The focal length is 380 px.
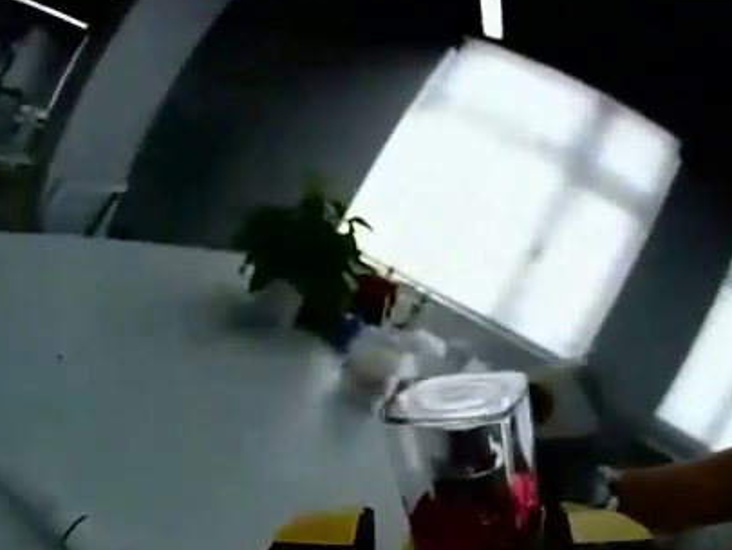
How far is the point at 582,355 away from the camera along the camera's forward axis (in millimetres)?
1961

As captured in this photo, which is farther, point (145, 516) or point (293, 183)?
point (293, 183)

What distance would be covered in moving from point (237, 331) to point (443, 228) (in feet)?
5.575

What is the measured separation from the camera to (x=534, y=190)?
213.7 centimetres

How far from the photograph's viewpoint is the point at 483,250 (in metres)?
2.225

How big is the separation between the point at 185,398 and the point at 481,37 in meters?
2.789

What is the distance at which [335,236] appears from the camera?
1.005 m

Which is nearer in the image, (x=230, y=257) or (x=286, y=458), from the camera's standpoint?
(x=286, y=458)

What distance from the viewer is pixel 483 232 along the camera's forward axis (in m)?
2.231

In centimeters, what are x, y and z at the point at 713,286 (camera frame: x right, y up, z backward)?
(210.3, 4.1, -164.8)

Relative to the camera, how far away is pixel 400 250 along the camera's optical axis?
2398 millimetres

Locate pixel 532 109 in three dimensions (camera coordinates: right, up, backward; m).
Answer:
(0.997, 1.125, -2.163)

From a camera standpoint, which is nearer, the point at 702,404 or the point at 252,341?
the point at 252,341

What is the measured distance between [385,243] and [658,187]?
179.7cm

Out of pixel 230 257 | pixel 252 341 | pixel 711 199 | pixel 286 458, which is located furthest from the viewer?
pixel 711 199

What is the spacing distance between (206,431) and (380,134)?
2.291m

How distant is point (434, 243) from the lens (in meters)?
2.327

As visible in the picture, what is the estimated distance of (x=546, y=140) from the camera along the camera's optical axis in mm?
2123

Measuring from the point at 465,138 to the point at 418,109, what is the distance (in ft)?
1.284

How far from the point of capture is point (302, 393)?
2.334 ft

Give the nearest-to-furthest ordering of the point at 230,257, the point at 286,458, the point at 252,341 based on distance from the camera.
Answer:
1. the point at 286,458
2. the point at 252,341
3. the point at 230,257

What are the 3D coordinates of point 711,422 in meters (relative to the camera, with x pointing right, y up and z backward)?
(2.188, -0.863, -1.564)

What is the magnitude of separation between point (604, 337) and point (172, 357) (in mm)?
2186
